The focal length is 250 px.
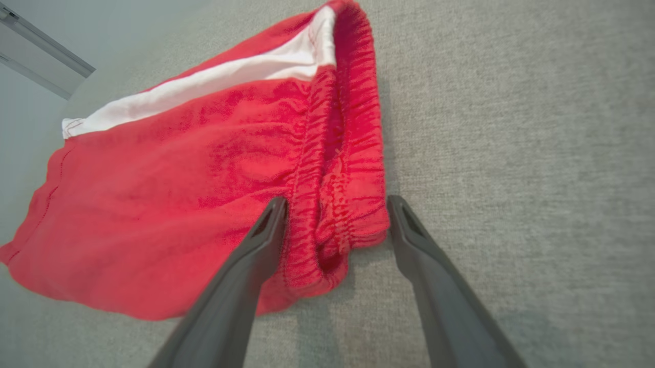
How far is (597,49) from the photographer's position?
91mm

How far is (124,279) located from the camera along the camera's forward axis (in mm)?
134

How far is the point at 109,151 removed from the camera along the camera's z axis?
19.2cm

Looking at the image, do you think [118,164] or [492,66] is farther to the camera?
[118,164]

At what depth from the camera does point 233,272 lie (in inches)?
2.78

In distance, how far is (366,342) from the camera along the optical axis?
9.0 cm

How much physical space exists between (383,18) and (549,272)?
146 mm

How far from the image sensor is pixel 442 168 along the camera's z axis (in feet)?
0.322

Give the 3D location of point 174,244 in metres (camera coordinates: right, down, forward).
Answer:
(-0.078, 0.030, 0.125)

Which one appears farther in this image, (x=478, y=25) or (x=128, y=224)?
(x=128, y=224)

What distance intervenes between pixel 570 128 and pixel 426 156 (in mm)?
50

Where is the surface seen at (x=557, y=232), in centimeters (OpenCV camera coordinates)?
(7.4, 1.5, 7.8)

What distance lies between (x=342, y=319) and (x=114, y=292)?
0.434 feet

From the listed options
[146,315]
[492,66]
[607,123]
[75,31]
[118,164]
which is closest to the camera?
[607,123]

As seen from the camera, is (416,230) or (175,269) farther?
(175,269)

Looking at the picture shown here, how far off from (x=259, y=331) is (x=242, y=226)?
0.046 metres

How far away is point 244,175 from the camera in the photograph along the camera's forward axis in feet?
0.407

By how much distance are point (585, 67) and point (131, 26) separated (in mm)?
927

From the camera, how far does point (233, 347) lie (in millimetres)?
62

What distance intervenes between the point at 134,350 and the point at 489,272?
18.2 centimetres

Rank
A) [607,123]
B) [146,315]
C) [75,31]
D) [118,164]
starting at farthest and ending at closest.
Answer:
[75,31], [118,164], [146,315], [607,123]

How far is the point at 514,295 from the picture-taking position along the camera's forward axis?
0.255 feet

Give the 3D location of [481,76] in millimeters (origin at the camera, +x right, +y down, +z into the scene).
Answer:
(66, -46, 105)
